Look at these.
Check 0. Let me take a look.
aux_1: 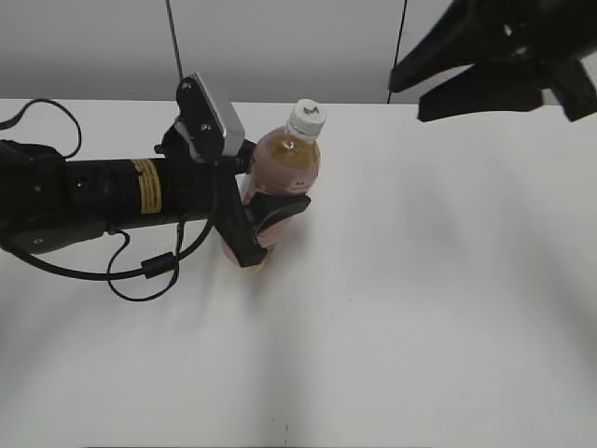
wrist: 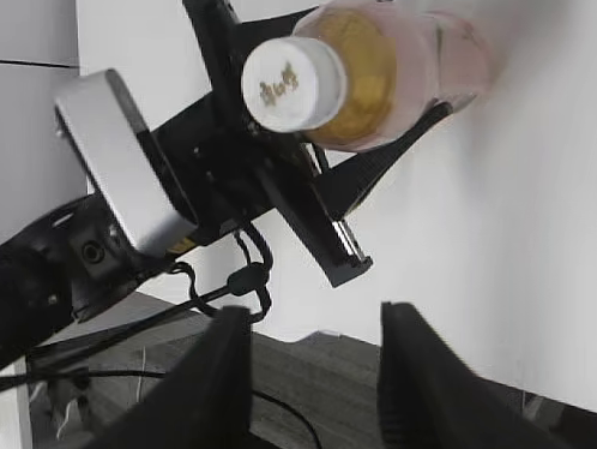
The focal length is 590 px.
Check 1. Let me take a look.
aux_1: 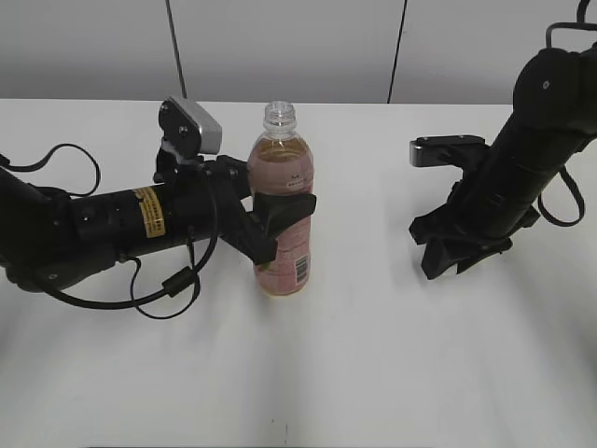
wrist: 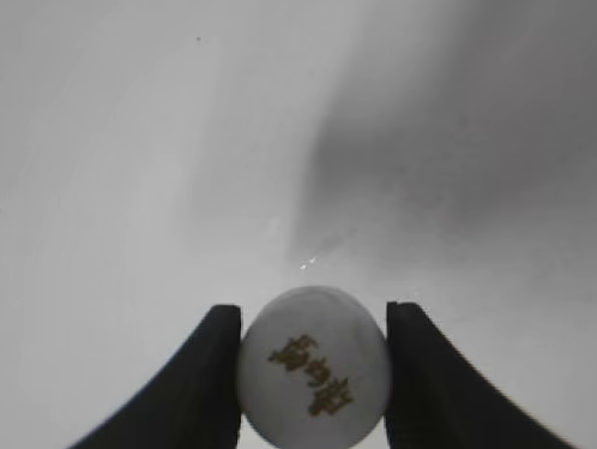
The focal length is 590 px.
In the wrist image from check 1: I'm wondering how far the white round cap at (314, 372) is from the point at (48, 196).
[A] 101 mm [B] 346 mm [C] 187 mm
A
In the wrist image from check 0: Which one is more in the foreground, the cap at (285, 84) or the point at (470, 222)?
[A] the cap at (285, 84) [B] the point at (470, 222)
A
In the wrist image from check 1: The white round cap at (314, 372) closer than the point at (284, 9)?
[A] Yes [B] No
A
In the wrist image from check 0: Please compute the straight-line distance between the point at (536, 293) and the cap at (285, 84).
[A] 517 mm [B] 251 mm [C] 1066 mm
B
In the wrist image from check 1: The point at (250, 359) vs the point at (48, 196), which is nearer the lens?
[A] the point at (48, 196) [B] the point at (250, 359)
B
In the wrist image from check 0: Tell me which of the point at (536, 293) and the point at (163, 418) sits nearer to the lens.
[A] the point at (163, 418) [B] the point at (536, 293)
A
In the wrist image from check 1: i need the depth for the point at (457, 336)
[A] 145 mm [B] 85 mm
A
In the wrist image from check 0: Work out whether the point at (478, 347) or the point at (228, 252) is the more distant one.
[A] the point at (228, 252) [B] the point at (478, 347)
A
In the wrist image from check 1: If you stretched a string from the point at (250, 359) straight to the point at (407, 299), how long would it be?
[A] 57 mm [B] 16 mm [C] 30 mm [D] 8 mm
A
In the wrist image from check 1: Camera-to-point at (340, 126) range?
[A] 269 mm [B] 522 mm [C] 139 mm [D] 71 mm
C
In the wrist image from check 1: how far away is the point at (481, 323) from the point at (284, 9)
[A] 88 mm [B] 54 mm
A
